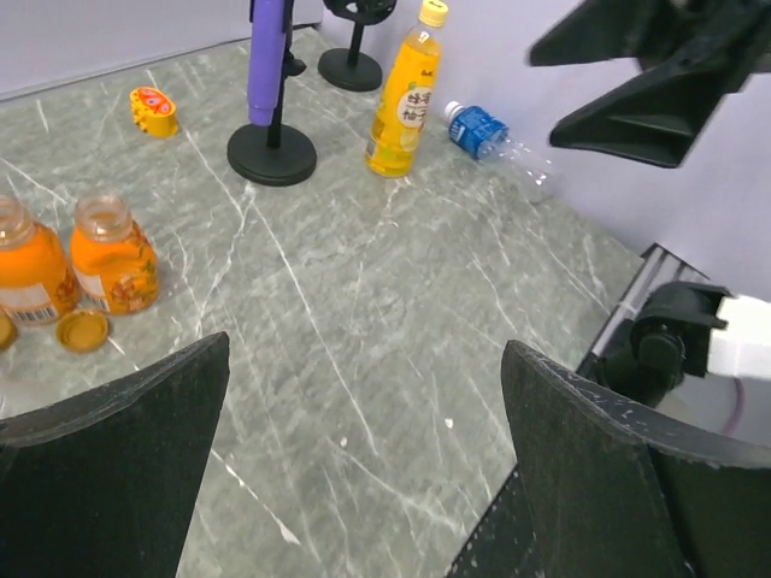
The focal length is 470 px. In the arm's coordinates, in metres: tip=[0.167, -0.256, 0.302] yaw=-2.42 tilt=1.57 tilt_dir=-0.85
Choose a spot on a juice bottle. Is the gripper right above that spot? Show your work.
Juice bottle: pixel (113, 258)
Where the gripper would land: (280, 541)
Offset right in the image ≈ -0.174 m
Offset up in the image ≈ 0.187 m
Image right, in the arm's axes = (cos(yaw), sin(yaw)) = (cos(-2.42), sin(-2.42)) = (-0.751, -0.661)
Image up, in the arm's axes = (-sin(yaw), cos(yaw)) = (0.661, -0.751)
Move = offset right × image right + offset up × image up = -0.174 × (-0.751, -0.661) + 0.187 × (0.661, -0.751) = (0.254, -0.025) m
Goal = tip + move = (0.167, -0.256) + (0.254, -0.025) = (0.421, -0.281) m
Length of the move = √(0.254² + (-0.025)²) = 0.255 m
Lined up (within 0.02 m)? 0.255 ≥ 0.02, so no
